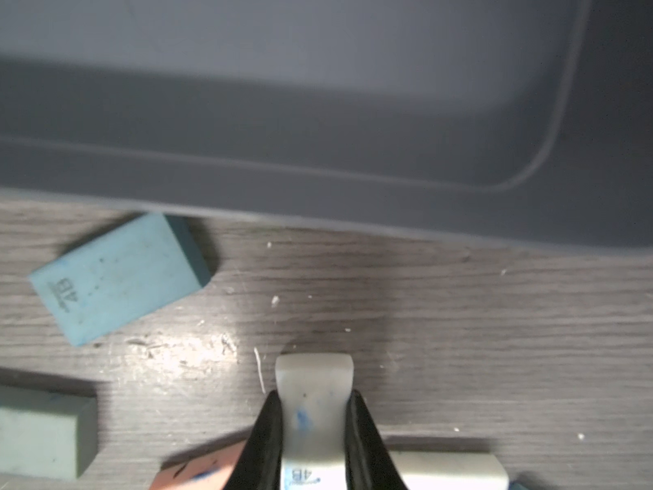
Q1. Estimate depth: the surface at (x=479, y=65). Measure in cm.
A1. Around 7.5 centimetres.

Q2. Calculate the distance from the white eraser at (x=315, y=372) to the surface at (x=31, y=243). Measure in cm.
A2. About 9.7 centimetres.

Q3. What's the camera depth reading for the surface at (x=31, y=243), in cm?
A3. Depth: 8.3 centimetres.

Q4. Looking at this photo, what's the depth of the white eraser at (x=315, y=372), in cm?
A4. About 8.6 centimetres from the camera.

Q5. What's the front-to-back distance from the surface at (x=482, y=29) to the surface at (x=496, y=458), relative to the camera, in cm?
A5. Depth difference is 3.0 centimetres.

